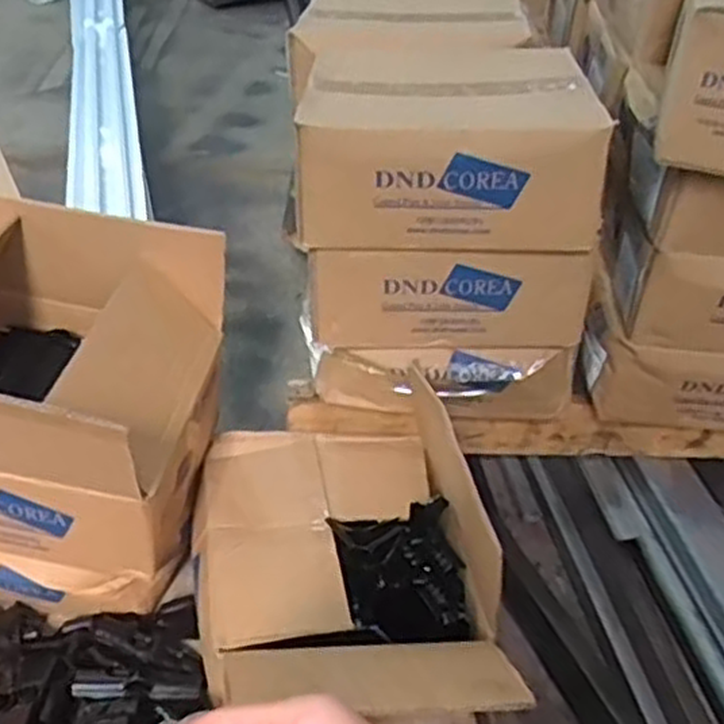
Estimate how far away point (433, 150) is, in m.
0.869
